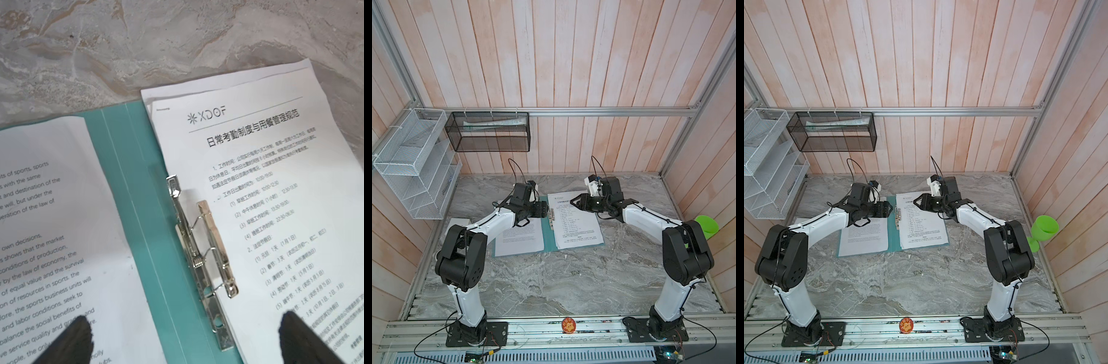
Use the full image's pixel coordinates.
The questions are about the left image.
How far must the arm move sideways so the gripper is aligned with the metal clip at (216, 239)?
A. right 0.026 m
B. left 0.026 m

A

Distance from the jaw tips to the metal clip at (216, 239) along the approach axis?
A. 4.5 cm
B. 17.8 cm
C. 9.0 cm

C

